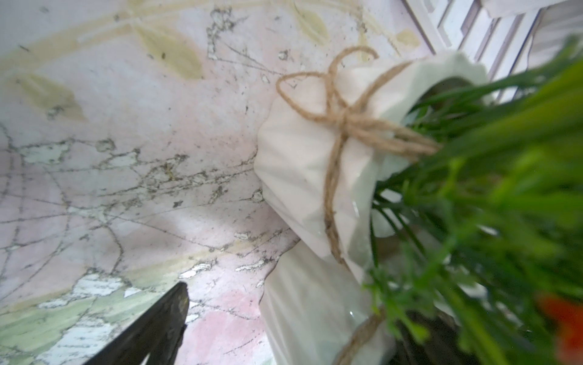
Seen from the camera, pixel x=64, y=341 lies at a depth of 0.101m.
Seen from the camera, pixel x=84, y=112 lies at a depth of 0.085m.
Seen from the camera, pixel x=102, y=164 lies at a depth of 0.092m.
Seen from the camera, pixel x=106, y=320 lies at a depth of 0.107m.
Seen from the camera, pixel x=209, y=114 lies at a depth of 0.106m.
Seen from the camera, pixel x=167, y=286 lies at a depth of 0.117m.
